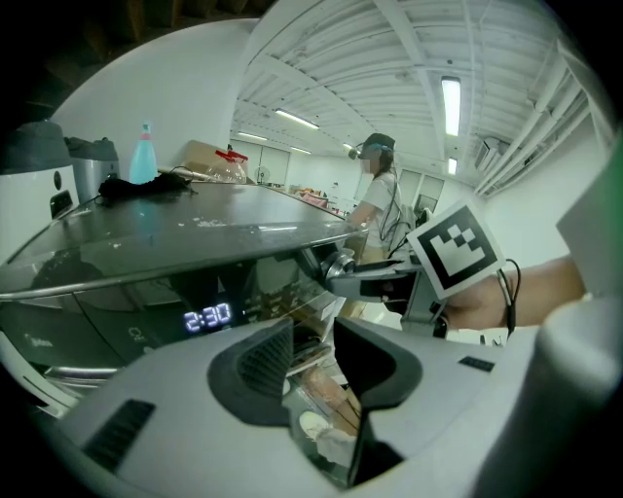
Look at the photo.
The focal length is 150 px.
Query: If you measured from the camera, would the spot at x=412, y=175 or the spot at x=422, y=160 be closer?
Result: The spot at x=422, y=160.
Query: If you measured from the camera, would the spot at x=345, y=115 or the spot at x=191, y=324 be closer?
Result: The spot at x=191, y=324.
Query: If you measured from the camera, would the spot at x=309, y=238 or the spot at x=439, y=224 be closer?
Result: The spot at x=439, y=224.
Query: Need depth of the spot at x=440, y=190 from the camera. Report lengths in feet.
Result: 12.5 ft.
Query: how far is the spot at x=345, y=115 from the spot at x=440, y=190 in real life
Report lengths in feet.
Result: 12.8 ft.
